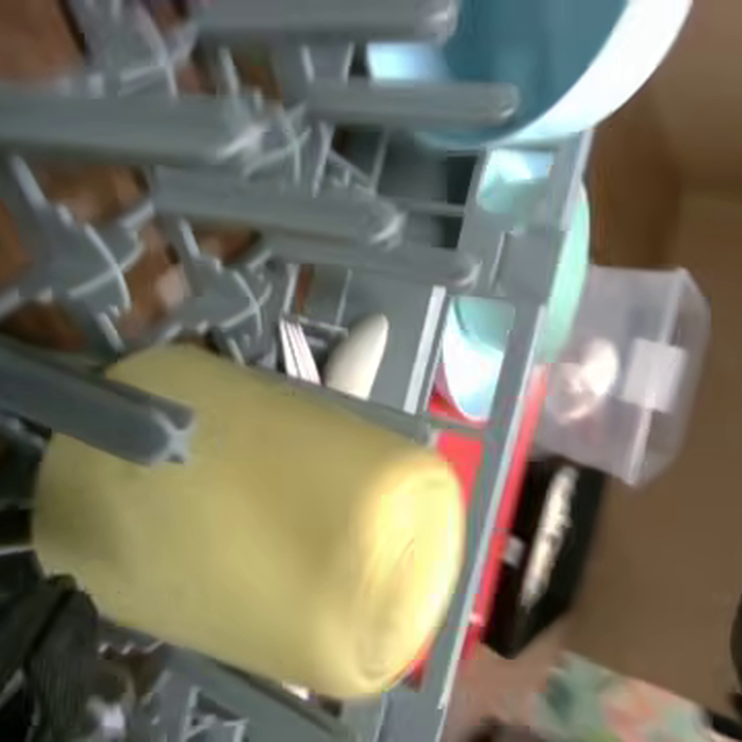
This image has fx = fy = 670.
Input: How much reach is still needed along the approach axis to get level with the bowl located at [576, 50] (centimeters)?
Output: About 14.6 centimeters along the axis.
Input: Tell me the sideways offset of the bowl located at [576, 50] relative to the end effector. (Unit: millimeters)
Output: Looks like 47 millimeters right.
